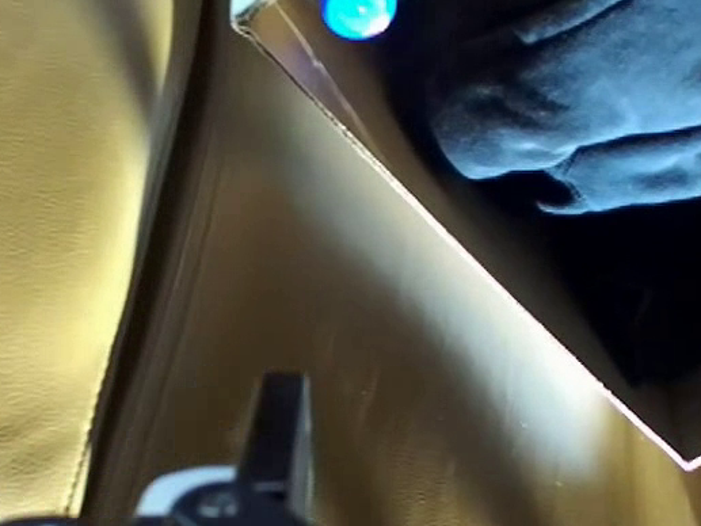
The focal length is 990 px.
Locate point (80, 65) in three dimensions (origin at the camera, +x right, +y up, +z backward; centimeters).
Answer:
(-9.0, 6.6, -34.4)

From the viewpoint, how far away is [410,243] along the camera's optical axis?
0.478 metres

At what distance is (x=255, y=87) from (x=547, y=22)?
5.15 inches

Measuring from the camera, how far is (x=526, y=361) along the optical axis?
1.768 feet

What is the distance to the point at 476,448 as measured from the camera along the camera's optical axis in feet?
1.546

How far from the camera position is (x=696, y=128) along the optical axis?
471 mm

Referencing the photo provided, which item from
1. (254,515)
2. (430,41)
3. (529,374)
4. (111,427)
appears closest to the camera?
(254,515)

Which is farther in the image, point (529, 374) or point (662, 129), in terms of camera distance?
point (529, 374)

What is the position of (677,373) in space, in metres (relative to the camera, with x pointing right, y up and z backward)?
(0.205, -0.069, -0.612)

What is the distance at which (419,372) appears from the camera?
0.454 meters

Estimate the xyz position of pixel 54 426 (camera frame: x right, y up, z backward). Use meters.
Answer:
(-0.092, -0.051, -0.312)

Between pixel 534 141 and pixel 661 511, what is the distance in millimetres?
287

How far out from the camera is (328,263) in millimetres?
430

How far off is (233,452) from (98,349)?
68 mm

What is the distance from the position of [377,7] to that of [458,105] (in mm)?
70

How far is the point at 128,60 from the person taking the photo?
0.366 metres

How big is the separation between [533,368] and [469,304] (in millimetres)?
65

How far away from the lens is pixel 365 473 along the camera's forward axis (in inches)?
15.81

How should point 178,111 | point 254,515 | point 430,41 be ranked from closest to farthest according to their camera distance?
1. point 254,515
2. point 178,111
3. point 430,41

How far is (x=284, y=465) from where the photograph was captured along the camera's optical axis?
127mm

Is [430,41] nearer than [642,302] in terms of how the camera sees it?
Yes

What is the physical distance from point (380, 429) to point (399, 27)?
19.1 cm

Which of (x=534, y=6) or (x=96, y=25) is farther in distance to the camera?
(x=534, y=6)
